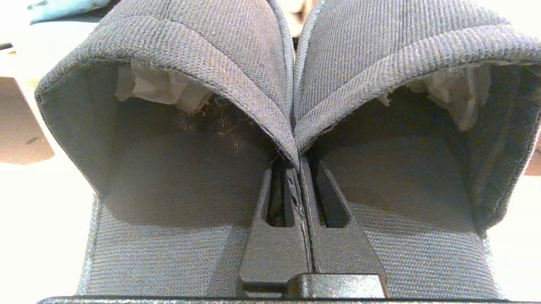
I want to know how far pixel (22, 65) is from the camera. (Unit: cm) 76.0
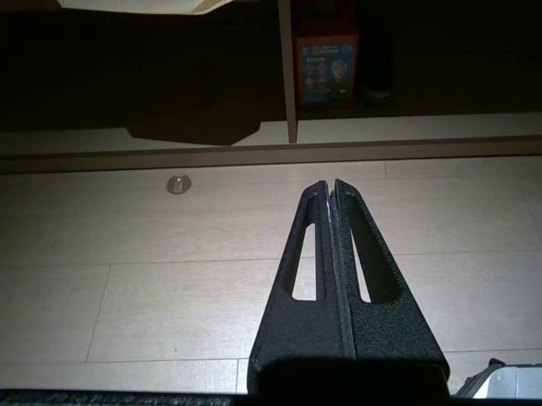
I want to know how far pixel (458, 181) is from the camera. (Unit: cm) 83.6
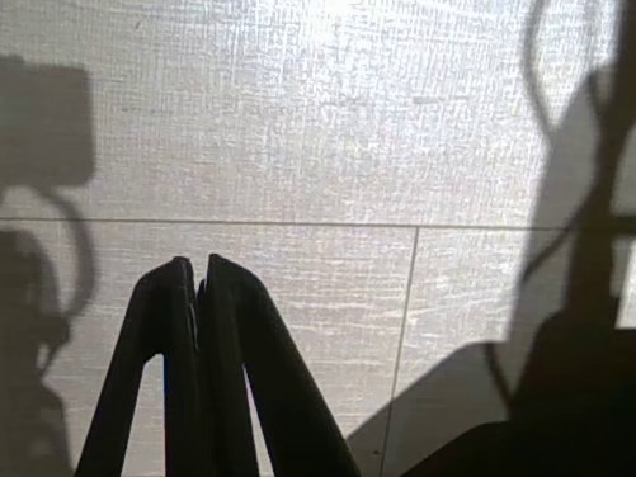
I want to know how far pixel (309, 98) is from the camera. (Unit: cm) 44.1
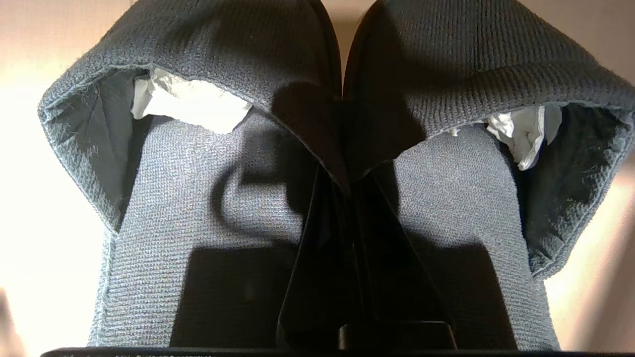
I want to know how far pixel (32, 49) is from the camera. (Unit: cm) 27.5
